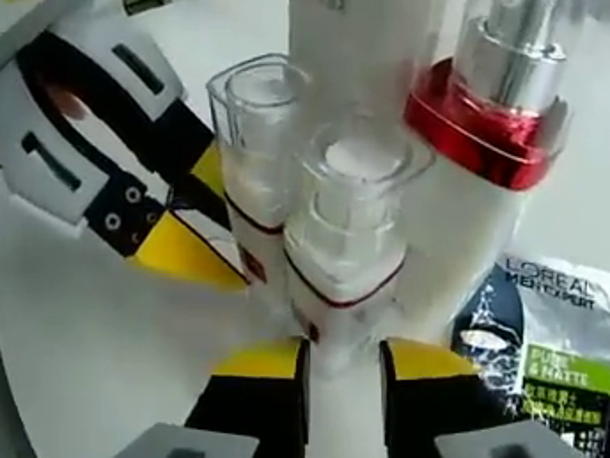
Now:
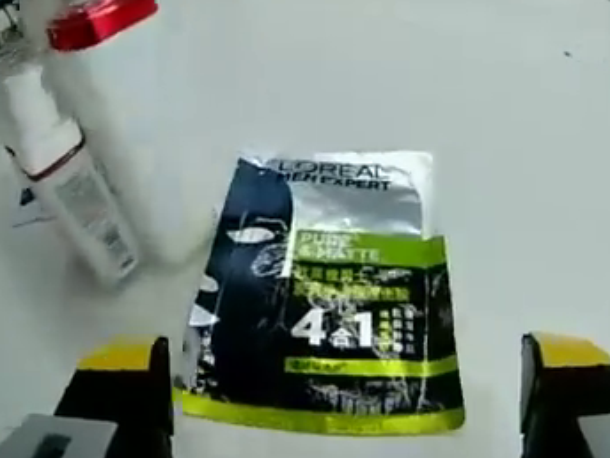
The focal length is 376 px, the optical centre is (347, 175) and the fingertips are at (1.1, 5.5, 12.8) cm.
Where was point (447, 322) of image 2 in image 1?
out of view
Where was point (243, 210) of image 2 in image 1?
[476, 309]
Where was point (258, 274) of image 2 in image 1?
[490, 386]
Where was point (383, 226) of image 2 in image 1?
[590, 350]
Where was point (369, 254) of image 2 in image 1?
[580, 378]
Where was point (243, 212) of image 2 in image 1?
[476, 311]
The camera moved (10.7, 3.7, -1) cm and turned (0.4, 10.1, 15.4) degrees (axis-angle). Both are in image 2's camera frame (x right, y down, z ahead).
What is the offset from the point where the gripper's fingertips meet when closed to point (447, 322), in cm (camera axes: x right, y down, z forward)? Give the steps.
Match in image 1: out of view, so can't triangulate
Estimated depth ≈ 15.1 cm
Right of the camera ≈ 4.3 cm
Down from the camera ≈ 6.4 cm
Offset = (right, down, depth) − fingertips = (4.3, 6.4, 15.1) − (1.1, 5.5, 12.8) = (3.2, 0.9, 2.3) cm
Is that point where the fingertips would close? no
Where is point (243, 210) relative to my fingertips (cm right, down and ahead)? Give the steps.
Match in image 1: (476, 309)
Lens distortion: too large to triangulate
Estimated depth ≈ 19.7 cm
Right of the camera ≈ -5.6 cm
Down from the camera ≈ 1.9 cm
Offset = (right, down, depth) − fingertips = (-5.6, 1.9, 19.7) − (1.1, 5.5, 12.8) = (-6.7, -3.6, 6.9) cm
Is that point where the fingertips would close? no
